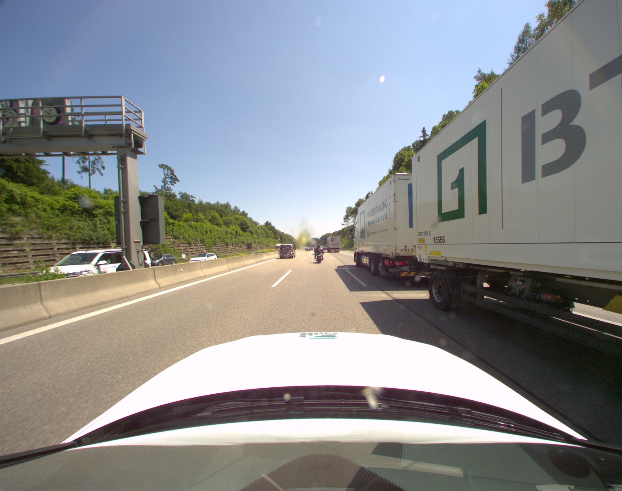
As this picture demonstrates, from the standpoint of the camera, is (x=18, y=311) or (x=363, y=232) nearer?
(x=18, y=311)

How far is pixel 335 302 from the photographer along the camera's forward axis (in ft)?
20.4

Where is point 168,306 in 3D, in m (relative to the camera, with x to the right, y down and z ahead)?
(-3.86, 1.62, 6.13)

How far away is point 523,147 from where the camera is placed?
10.0 feet

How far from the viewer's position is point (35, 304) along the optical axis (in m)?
5.01

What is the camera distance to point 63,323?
4801mm

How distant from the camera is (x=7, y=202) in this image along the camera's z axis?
2292 cm

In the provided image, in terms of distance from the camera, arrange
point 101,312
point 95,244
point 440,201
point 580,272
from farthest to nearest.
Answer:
point 95,244 > point 101,312 > point 440,201 > point 580,272

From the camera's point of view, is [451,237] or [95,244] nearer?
[451,237]

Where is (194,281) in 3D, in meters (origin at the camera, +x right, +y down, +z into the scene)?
(-5.52, 1.67, 10.62)

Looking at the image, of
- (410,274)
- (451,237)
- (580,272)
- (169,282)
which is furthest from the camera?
(169,282)

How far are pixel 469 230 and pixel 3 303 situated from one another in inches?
352

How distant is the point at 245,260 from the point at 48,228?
25076 millimetres

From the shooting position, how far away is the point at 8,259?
21.9 m

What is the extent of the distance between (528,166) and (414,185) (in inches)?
185

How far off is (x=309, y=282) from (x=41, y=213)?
111 feet

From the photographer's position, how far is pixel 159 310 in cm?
565

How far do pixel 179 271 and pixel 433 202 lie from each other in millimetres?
10269

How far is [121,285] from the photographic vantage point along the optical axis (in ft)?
23.7

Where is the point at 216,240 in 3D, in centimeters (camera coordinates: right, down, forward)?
(-2833, -102, 6677)

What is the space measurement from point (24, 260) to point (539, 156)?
37.5m

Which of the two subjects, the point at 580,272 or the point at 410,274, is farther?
the point at 410,274

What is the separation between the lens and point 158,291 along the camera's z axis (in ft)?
27.0
